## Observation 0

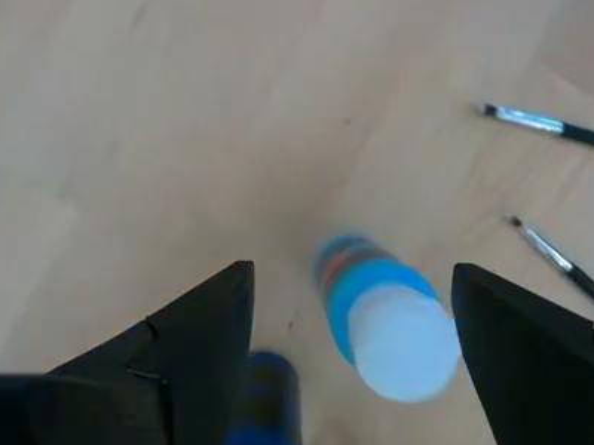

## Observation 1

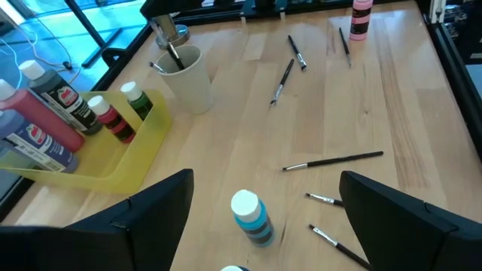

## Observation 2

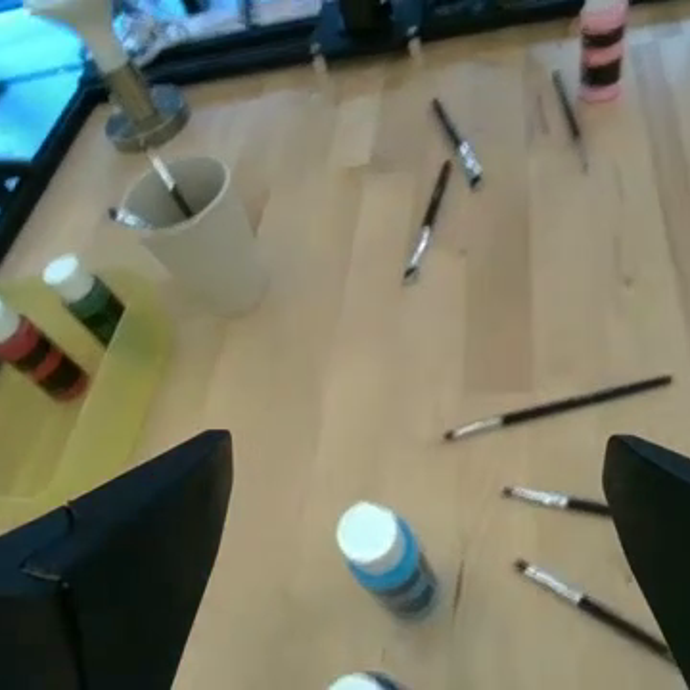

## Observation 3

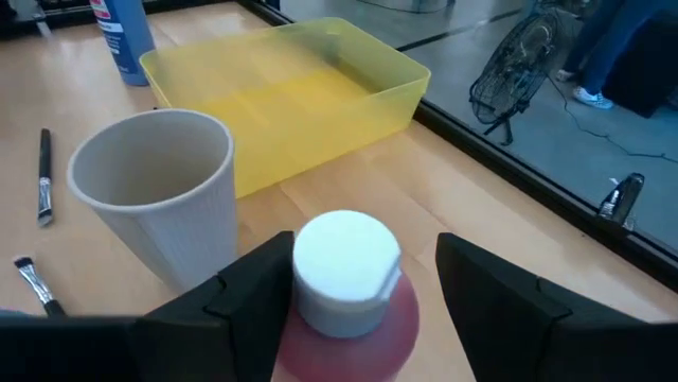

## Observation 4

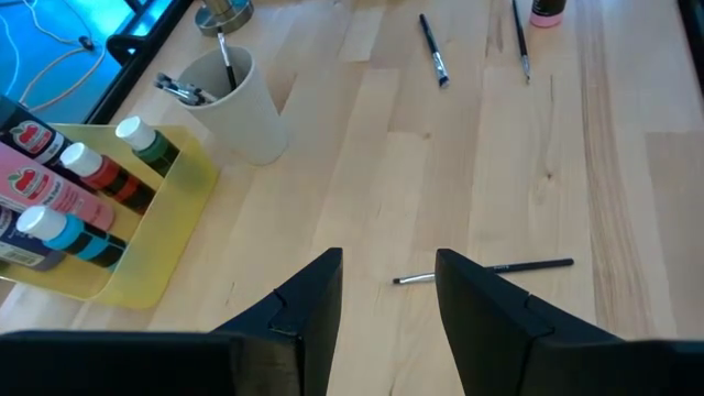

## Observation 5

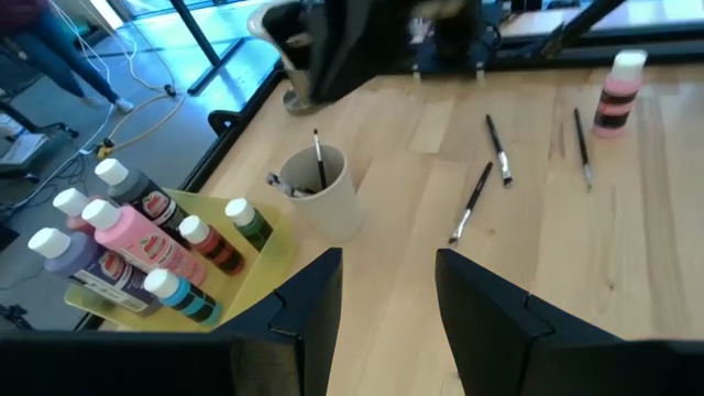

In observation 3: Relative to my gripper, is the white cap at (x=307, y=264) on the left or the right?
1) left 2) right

1)

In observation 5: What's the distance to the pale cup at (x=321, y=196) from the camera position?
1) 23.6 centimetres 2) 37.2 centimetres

2)

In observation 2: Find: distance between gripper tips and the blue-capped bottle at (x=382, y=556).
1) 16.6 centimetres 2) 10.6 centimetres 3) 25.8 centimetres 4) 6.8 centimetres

1)

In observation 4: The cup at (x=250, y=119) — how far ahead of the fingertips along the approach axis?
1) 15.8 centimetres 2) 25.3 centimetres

2)

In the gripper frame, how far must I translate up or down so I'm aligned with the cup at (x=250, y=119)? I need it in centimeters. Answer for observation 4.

1.3 centimetres up

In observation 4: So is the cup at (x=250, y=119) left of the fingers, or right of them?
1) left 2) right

1)

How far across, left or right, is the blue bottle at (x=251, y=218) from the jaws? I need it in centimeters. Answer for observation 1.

0.3 centimetres left

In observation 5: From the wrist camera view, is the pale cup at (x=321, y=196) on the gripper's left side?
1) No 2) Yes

2)

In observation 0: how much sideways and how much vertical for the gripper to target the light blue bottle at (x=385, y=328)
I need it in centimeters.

0.9 centimetres right and 1.6 centimetres down

